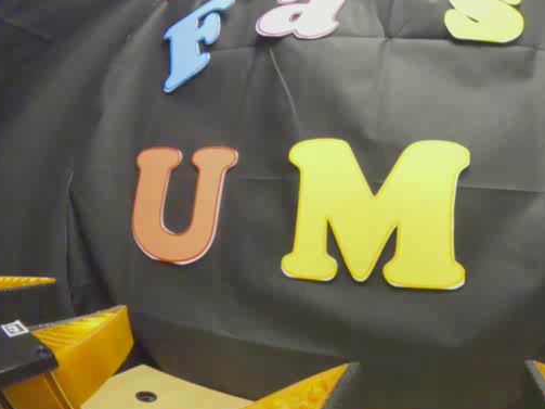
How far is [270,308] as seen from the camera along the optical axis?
680 millimetres

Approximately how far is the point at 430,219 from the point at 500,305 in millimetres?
223

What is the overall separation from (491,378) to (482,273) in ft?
0.801

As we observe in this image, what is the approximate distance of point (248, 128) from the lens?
77.5cm

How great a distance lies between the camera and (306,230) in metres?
0.673

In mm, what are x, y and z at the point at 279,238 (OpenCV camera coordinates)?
(12, 74, 697)

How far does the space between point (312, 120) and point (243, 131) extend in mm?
164

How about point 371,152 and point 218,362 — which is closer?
point 371,152

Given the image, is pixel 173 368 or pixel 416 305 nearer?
pixel 416 305

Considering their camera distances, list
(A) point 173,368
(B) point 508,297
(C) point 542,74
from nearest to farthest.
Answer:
(B) point 508,297 → (C) point 542,74 → (A) point 173,368

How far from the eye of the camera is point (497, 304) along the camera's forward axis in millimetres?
498

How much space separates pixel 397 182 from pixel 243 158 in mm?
339

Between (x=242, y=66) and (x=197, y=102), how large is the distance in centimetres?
14.5

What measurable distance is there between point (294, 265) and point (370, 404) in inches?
13.90

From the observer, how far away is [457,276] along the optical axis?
540 millimetres

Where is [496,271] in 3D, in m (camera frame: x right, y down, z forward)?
(0.386, 0.139, 0.509)

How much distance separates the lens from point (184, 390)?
72.5cm

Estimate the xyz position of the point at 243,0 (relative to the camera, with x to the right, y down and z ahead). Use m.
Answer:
(-0.174, -0.669, 0.898)

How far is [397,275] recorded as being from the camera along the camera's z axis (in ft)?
1.927

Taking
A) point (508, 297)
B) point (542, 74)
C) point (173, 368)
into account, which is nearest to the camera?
point (508, 297)

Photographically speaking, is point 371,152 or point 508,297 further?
point 371,152

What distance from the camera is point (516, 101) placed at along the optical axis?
556mm

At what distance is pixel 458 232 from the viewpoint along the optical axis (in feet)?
1.809
